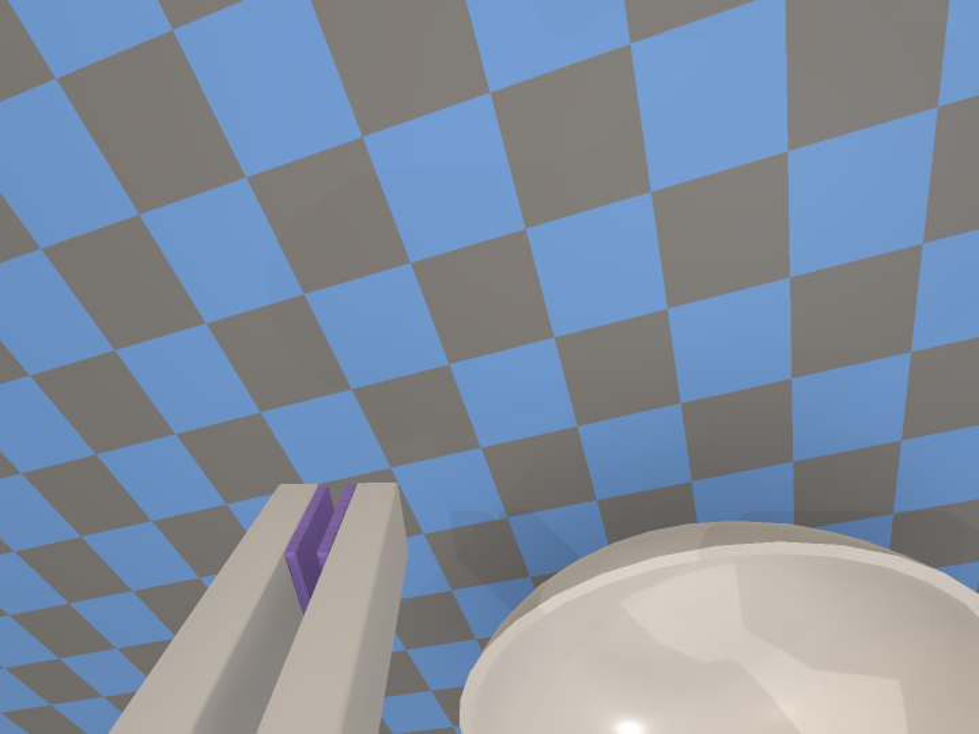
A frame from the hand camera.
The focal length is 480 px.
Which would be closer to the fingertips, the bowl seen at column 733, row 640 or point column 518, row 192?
Point column 518, row 192.
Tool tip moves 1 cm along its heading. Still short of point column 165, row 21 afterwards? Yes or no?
Yes.
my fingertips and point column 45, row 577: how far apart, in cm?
12.3 cm.
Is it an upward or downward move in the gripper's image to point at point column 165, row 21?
Up.
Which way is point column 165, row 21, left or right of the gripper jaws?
Left.
